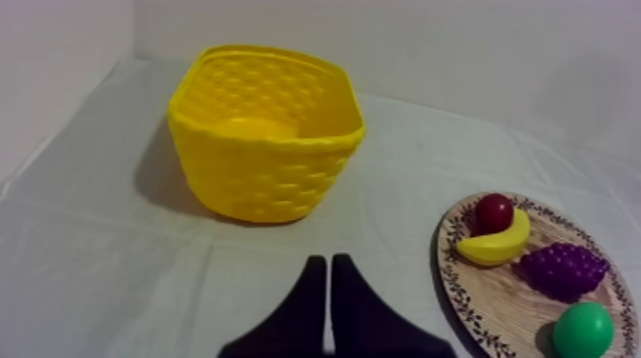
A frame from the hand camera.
[request] The yellow basket at <261, 168> is the destination. Which way should the banana be pushed: left or right?
[A] right [B] left
[reply] B
[request] Considering the gripper fingers open to 0.4 m, is the yellow basket at <261, 168> too wide to fit between them?
[A] No [B] Yes
[reply] A
[request] In the image, to move the banana to the yellow basket at <261, 168>, is the direction down or up?
[A] down [B] up
[reply] B
[request] Keeping the yellow basket at <261, 168> where it is, which way must the round wooden board at <508, 314> be moved to reach it, right or left?
[A] left [B] right
[reply] A
[request] Given the round wooden board at <508, 314>, is the yellow basket at <261, 168> down or up from it in the picture?
[A] down [B] up
[reply] B
